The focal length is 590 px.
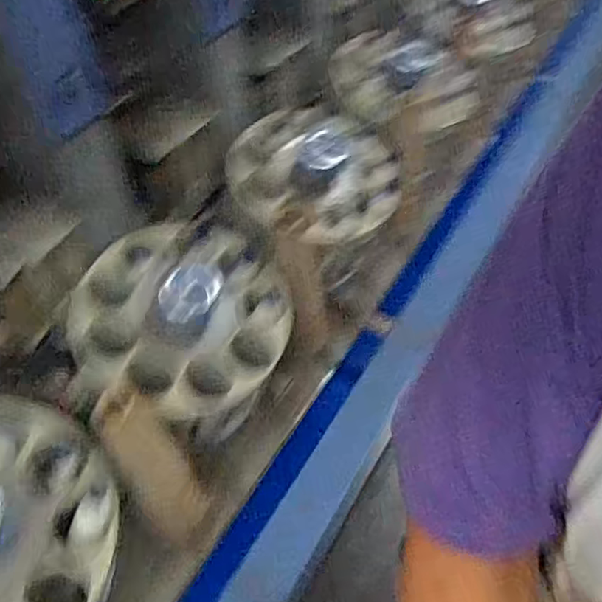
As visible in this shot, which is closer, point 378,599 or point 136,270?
point 136,270

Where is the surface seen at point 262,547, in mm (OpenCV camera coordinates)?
(-70, 446, 1066)

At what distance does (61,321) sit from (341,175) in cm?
46.0

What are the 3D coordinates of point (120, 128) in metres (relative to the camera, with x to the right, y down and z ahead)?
(-0.279, -0.266, 0.908)

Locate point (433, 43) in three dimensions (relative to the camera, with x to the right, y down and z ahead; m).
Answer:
(0.236, -0.460, 1.048)

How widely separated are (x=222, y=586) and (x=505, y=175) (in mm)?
1357

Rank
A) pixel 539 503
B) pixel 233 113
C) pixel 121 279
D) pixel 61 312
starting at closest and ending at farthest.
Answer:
pixel 539 503, pixel 121 279, pixel 61 312, pixel 233 113

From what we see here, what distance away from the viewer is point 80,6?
73.9 centimetres

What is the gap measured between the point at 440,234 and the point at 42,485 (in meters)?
1.331

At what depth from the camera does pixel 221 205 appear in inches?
42.30

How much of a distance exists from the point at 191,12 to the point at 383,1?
67.0 centimetres

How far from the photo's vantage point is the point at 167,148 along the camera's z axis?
3.137 feet

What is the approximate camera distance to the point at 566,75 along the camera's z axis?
198.1 centimetres

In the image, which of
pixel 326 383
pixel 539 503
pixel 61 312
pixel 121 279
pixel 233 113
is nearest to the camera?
pixel 539 503

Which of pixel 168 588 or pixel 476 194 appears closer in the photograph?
pixel 168 588

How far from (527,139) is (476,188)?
1.001 feet

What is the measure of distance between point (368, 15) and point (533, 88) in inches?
32.52

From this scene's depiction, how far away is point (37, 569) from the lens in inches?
21.30

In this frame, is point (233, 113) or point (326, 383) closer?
point (233, 113)

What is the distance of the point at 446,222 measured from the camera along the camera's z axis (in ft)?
5.579

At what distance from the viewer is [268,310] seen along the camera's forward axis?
0.723 meters

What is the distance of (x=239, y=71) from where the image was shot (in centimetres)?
104.6

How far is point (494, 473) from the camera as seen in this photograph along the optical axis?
0.307 metres
